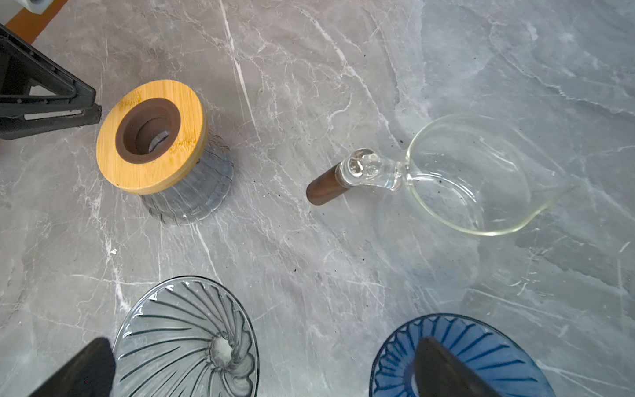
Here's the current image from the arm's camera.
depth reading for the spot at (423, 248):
29.1 cm
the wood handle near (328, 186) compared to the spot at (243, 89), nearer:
the wood handle near (328, 186)
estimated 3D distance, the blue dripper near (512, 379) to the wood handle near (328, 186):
15.1 cm
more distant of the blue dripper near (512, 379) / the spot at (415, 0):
the spot at (415, 0)
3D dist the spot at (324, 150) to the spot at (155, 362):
24.3 cm
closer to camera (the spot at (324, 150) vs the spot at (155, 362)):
the spot at (155, 362)
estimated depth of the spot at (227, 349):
27.1 cm
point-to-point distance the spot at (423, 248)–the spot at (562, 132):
16.9 cm
